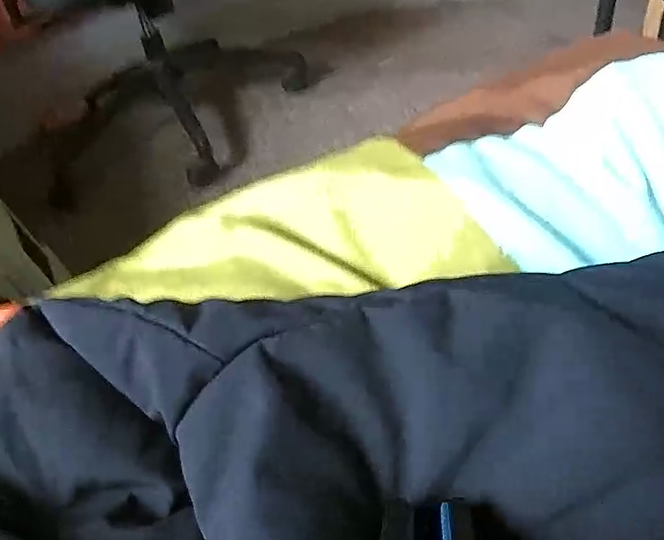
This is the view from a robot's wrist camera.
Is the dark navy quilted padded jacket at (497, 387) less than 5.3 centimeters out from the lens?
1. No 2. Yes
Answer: 1
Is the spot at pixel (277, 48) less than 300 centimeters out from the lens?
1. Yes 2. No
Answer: 1
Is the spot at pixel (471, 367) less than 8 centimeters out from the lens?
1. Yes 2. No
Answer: 2
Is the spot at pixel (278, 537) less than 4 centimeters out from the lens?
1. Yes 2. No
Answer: 2
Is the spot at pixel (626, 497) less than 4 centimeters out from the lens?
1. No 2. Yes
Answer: 1
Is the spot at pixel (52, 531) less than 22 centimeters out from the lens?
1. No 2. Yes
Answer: 2
